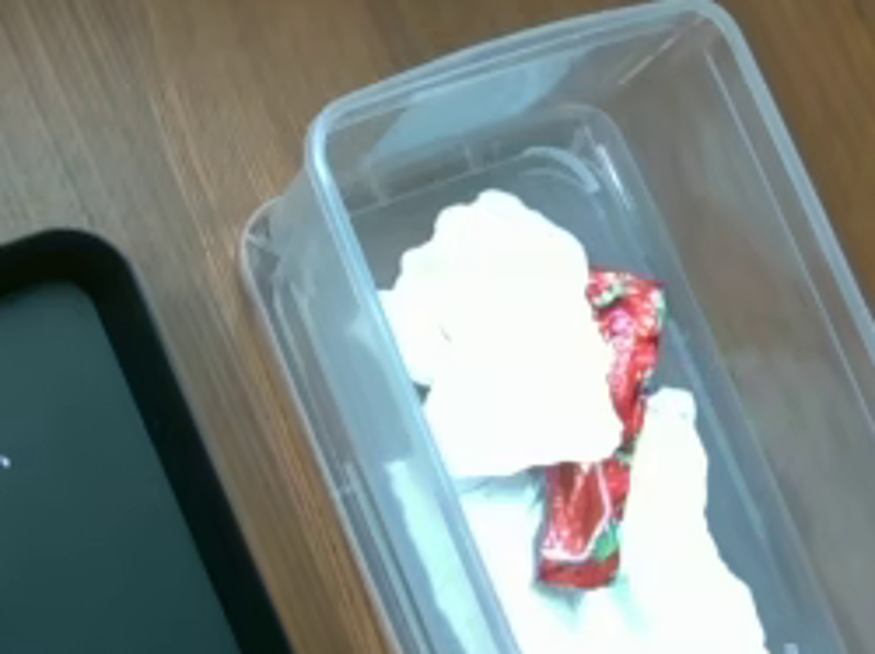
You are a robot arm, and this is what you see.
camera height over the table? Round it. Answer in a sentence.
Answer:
The camera is 17 inches above the table.
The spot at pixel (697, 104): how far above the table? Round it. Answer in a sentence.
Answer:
Relative to the table, the height of the spot at pixel (697, 104) is 3 inches.
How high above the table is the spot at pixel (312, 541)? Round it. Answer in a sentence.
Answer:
Relative to the table, the height of the spot at pixel (312, 541) is 0 inches.
